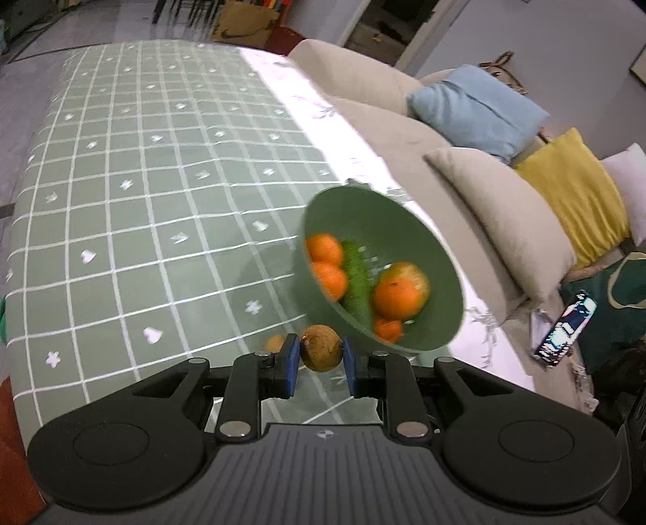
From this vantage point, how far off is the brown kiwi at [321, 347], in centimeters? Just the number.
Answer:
14.5
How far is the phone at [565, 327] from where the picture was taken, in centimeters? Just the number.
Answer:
42.3
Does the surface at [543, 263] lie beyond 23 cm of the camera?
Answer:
Yes
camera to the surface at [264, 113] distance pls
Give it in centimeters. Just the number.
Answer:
50.1
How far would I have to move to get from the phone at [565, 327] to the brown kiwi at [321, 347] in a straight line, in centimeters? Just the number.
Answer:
53.4
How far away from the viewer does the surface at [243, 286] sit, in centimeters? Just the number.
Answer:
28.9
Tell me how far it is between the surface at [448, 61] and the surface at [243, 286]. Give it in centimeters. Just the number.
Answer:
160.3
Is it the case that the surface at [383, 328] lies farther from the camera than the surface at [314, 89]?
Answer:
No
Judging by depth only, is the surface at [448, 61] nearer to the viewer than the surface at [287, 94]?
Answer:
No
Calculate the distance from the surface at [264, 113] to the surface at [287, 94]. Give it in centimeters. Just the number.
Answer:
14.3
